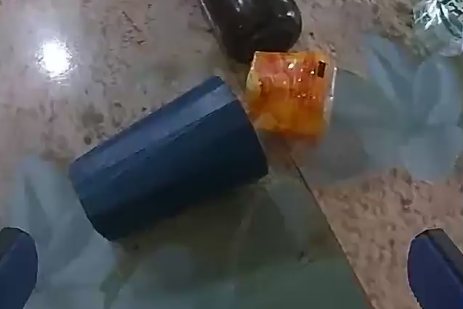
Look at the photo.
Q: The dark blue cup located at 170,169 is where the orange cup located at 288,92 has to end up. Which way does it move, left or right?
A: left
Q: if the fingers only open to 10 cm, is the orange cup located at 288,92 narrow enough for them? Answer yes or no.
A: yes
Q: Picture-wise, does getting the orange cup located at 288,92 to the dark blue cup located at 170,169 require moving it down or up?
A: down
